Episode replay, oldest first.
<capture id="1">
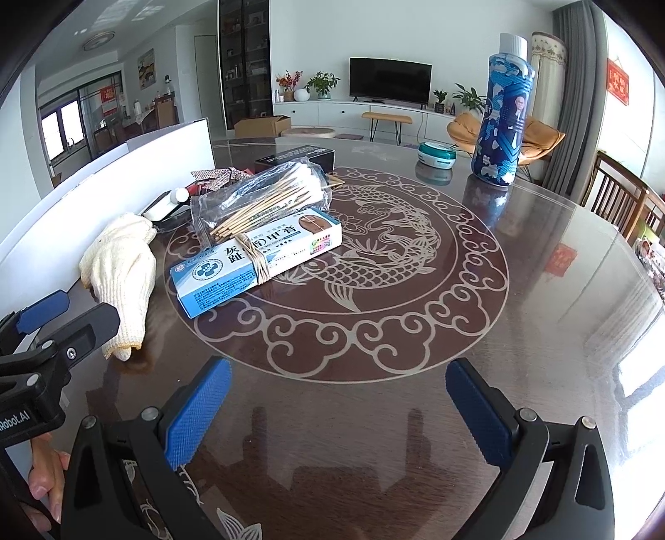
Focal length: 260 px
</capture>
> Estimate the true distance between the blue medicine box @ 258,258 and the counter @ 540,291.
25.7cm
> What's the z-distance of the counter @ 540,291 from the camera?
19.1cm
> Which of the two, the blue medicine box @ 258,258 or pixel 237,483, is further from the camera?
the blue medicine box @ 258,258
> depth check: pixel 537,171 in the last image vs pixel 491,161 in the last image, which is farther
pixel 537,171 in the last image
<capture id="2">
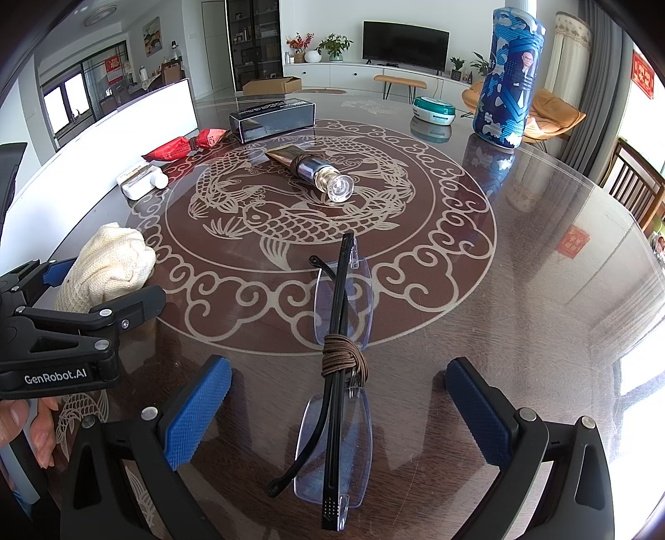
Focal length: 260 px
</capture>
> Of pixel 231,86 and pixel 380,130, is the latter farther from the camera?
no
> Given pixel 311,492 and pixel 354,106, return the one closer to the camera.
pixel 311,492
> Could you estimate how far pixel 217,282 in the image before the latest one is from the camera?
16.4cm
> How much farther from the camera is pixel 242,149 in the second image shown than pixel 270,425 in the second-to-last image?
13.7cm
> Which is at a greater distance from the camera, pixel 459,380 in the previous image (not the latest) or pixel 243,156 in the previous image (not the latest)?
pixel 243,156 in the previous image (not the latest)
